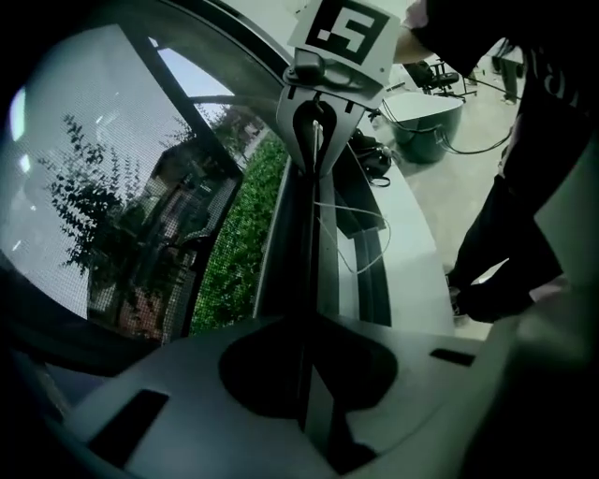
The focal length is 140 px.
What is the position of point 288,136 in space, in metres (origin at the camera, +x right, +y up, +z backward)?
(-0.016, 0.125, -0.146)

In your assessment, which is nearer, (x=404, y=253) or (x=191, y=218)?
(x=191, y=218)

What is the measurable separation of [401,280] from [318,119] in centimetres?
77.0

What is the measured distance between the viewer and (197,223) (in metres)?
0.347

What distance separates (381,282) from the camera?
26.63 inches

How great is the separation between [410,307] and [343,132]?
777 millimetres

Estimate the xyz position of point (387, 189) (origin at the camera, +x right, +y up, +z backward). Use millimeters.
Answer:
(585, 350, -859)

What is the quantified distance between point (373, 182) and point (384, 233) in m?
0.425

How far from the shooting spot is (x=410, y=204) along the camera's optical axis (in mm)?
720

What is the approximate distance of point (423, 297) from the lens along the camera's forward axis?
1.743 ft

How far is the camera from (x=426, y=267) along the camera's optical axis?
0.566 metres

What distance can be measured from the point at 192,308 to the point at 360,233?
0.895 metres

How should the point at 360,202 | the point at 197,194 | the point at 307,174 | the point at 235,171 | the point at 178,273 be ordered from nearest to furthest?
the point at 307,174
the point at 178,273
the point at 197,194
the point at 235,171
the point at 360,202

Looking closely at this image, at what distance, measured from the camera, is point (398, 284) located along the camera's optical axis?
2.053 feet

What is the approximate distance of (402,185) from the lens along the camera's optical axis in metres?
0.787

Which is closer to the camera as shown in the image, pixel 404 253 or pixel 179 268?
pixel 179 268

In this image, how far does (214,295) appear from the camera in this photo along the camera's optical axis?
0.527 meters
